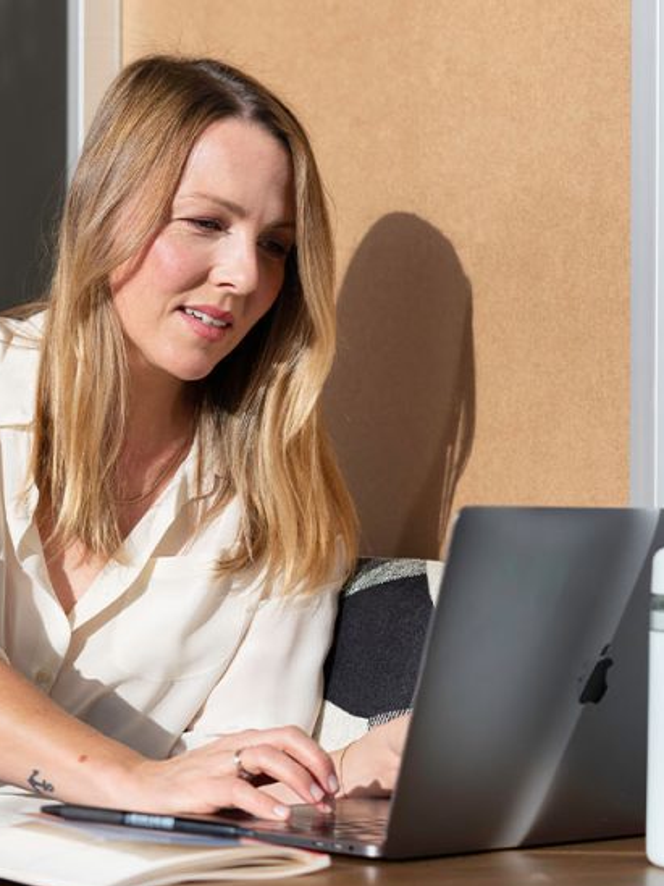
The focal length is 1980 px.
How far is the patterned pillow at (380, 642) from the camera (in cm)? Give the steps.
Edge pixels: (389, 557), (349, 743)
Actual span ≈ 17.6 cm
Span in pixels = √((389 − 349)² + (743 − 557)²) = 190 px
Depth = focal length × actual span / span in pixels = 1980 × 17.6 / 190 = 183.4 cm
